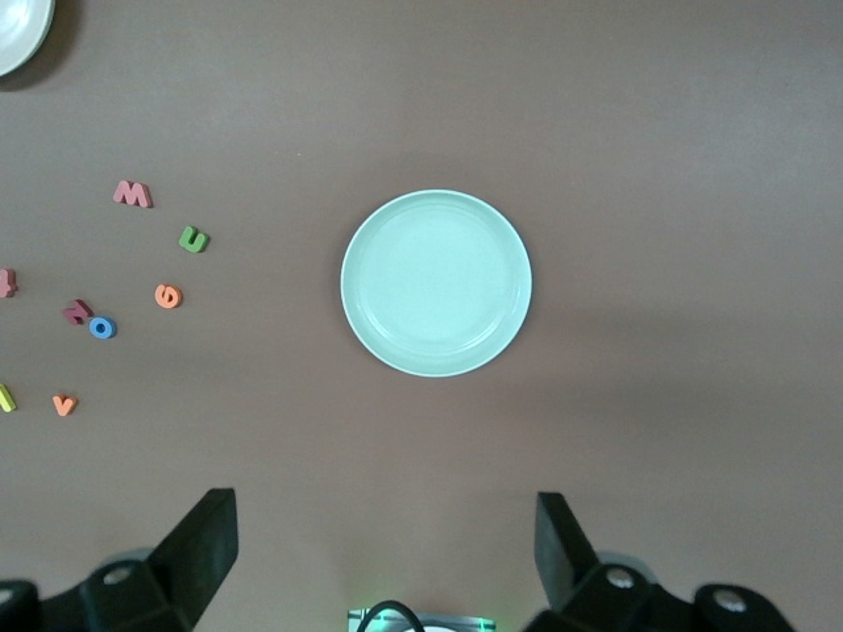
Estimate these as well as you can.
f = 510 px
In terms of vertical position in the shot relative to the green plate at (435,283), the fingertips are further down.
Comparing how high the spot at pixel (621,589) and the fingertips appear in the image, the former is lower.
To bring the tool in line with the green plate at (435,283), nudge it right.
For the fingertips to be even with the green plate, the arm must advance 396 millimetres.
